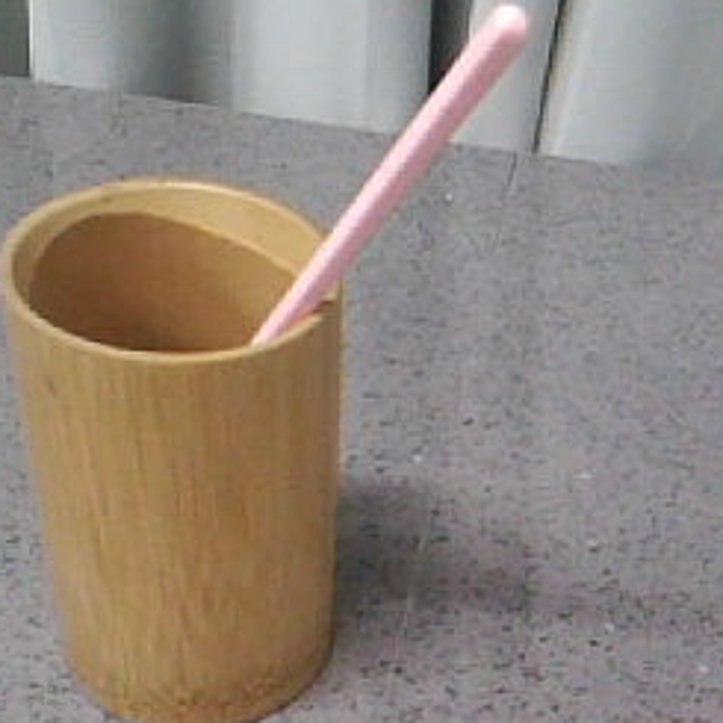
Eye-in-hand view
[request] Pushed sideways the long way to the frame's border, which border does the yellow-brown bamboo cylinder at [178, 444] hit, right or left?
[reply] right
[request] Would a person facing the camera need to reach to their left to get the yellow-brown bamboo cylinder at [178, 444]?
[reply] no
